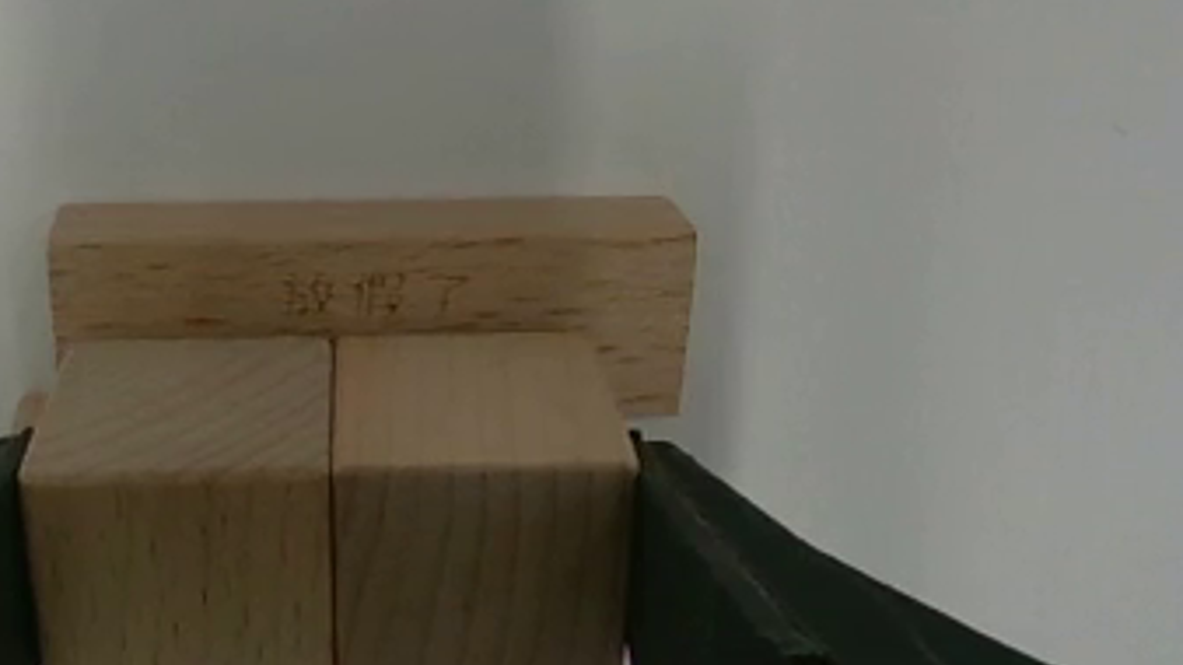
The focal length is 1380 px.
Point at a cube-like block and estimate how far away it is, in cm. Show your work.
Position in the image: (488, 467)
Edge pixels: (337, 521), (628, 521)
Size in pixels = 628 - 337 = 291 px
Real size ≈ 2.9 cm
Depth = focal length × real size / size in pixels = 1380 × 2.9 / 291 = 13.8 cm
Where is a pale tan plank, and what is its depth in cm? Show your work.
Position in the image: (596, 267)
Edge pixels: (54, 306), (687, 306)
Size in pixels = 687 - 54 = 633 px
Real size ≈ 7.4 cm
Depth = focal length × real size / size in pixels = 1380 × 7.4 / 633 = 16.1 cm
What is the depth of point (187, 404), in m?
0.14
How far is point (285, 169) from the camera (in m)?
0.16
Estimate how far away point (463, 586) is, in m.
0.14
